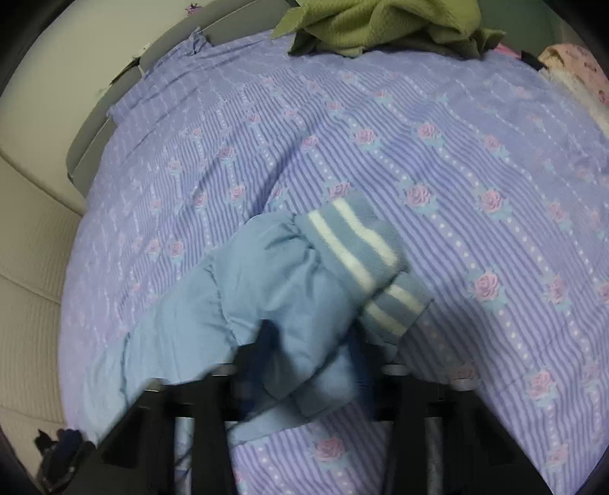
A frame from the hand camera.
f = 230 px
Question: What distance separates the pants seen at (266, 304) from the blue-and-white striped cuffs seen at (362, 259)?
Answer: 5.5 centimeters

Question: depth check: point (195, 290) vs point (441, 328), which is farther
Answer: point (195, 290)

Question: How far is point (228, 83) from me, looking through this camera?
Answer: 47.4 centimeters

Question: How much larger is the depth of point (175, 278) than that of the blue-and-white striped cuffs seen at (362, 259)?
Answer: 11.1 centimeters

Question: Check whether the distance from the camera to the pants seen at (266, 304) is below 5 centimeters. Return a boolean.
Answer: false

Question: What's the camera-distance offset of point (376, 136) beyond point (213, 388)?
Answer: 13.1 centimeters

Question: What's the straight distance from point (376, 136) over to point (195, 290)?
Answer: 20.8 centimeters

